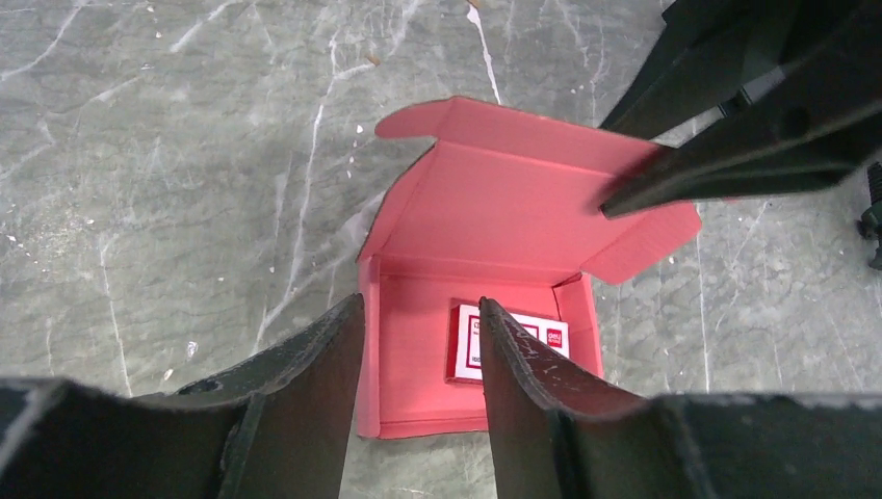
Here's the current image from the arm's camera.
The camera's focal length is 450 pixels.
**Question:** Is the pointing axis of your fingers within 3 centimeters of the small red-and-white card?
**Answer:** no

**Question:** Along the approach direction, how far is the box at (491, 229) past the fingertips? Measure in cm.
**Answer:** Roughly 5.6 centimeters ahead of the tips.

**Question:** Which way to the box at (491, 229) from the tool tip, left or right?
**Answer:** Right, judging by the image.

**Question:** From the fingertips, how far forward (along the gripper axis) is the small red-and-white card? Measure in cm.
**Answer:** Roughly 2.5 centimeters ahead of the tips.

